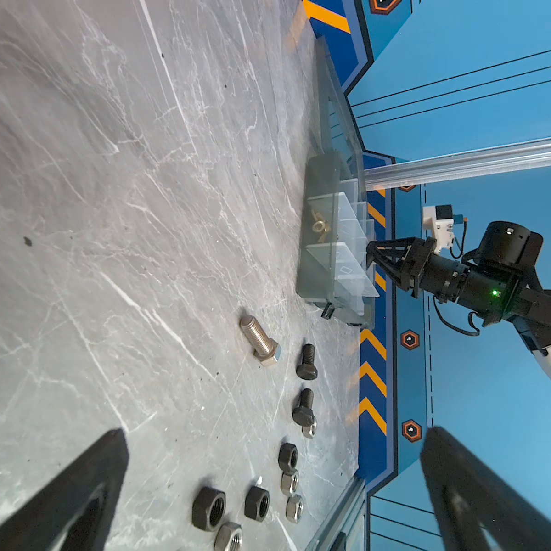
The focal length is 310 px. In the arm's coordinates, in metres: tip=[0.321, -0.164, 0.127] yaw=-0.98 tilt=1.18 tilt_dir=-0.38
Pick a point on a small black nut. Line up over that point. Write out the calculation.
Small black nut: at (209, 506)
Where the gripper would land: (53, 398)
Gap right in the picture: about 0.102 m
Gap up in the picture: about -0.095 m
Picture right, in the arm's axes = (cos(yaw), sin(yaw)) = (cos(-0.98), sin(-0.98)) = (0.557, -0.830)
Picture up, in the arm's axes = (-sin(yaw), cos(yaw)) = (0.830, 0.557)
Move = gap right * picture right + gap up * picture up = 0.102 * (0.557, -0.830) + (-0.095) * (0.830, 0.557) = (-0.022, -0.138) m
Goal = tip + move = (0.321, -0.164) + (-0.022, -0.138) = (0.299, -0.302) m
Distance to move = sqrt((-0.022)^2 + (-0.138)^2) = 0.140 m
Lined up before moving (within 0.02 m)? 0.140 >= 0.02, so no
